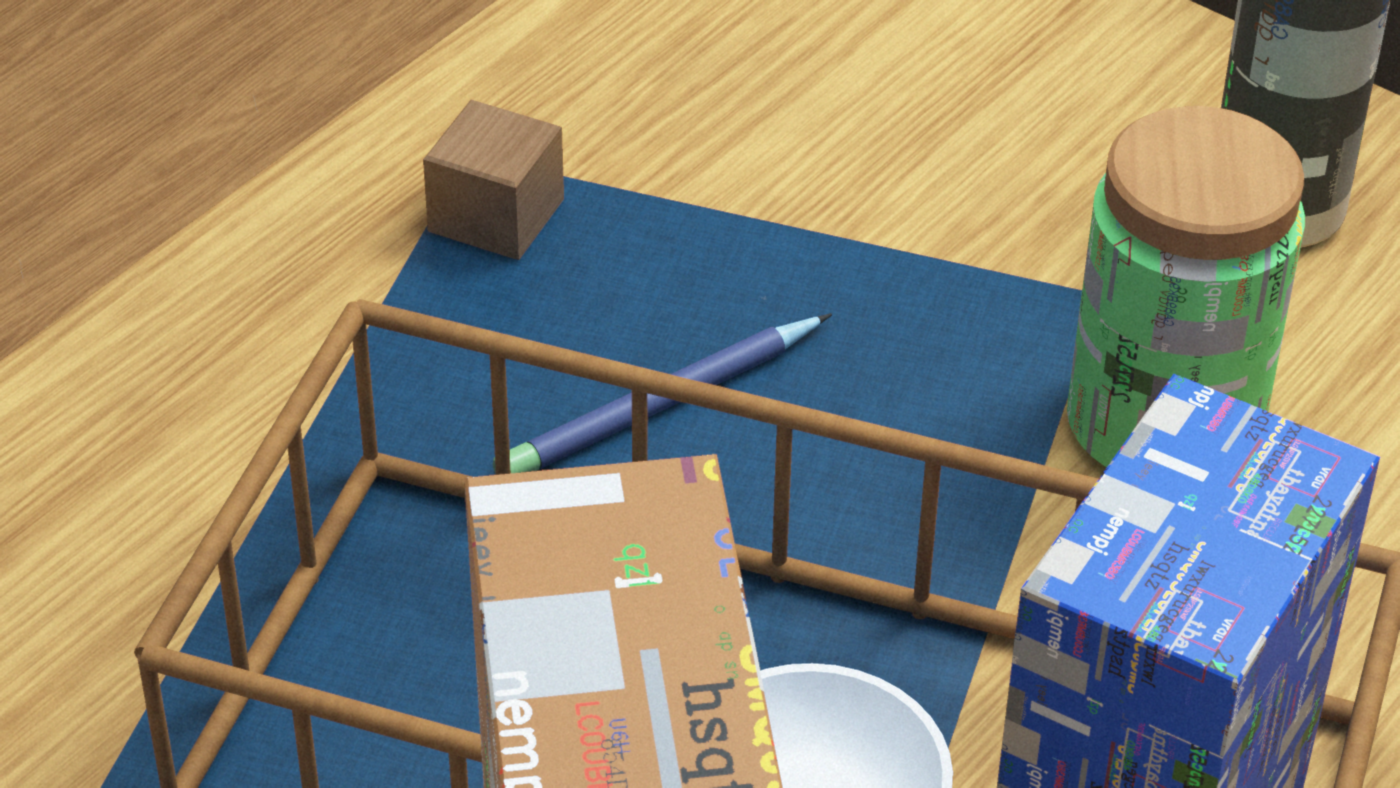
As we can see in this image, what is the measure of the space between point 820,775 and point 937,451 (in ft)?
0.36

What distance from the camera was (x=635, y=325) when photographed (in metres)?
1.15

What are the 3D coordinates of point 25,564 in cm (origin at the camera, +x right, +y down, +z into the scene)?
(-22.9, 5.8, 106.3)

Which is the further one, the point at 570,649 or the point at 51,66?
the point at 51,66

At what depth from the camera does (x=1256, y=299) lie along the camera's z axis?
103.0 cm

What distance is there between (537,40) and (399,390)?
0.21m

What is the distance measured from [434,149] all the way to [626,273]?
85 millimetres

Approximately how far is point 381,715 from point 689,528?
25.3cm

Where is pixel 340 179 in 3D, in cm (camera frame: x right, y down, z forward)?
(-13.8, -8.3, 120.7)

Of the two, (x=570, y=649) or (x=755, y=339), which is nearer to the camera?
(x=570, y=649)

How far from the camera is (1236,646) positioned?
0.83 m

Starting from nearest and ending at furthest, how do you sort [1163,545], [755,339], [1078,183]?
[1163,545] → [755,339] → [1078,183]

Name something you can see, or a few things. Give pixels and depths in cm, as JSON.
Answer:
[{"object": "pen", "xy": [621, 407], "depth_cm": 110.4}, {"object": "jar", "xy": [1184, 268], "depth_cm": 101.9}]

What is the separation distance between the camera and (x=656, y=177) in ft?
3.97

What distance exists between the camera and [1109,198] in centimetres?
103.1

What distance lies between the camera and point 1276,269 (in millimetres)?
1026

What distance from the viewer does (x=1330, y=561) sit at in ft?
2.86

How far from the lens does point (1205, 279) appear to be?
1.02m
